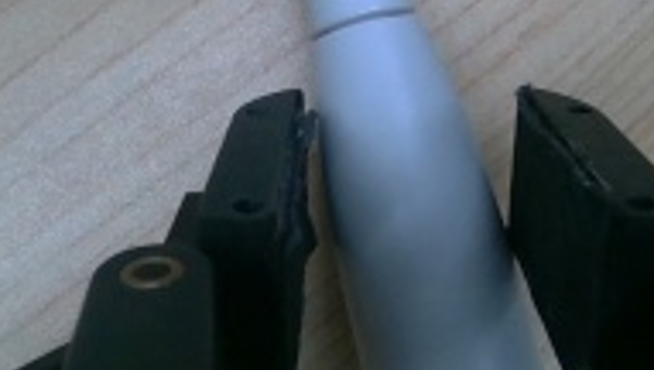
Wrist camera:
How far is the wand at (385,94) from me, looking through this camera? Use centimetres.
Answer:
8.6 centimetres
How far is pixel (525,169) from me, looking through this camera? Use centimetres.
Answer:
8.8 centimetres
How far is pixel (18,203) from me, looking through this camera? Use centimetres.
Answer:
11.6 centimetres
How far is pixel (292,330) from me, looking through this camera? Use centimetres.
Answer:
7.9 centimetres
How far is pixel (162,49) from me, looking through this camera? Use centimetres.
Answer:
11.6 centimetres
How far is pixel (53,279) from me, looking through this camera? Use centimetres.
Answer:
11.6 centimetres
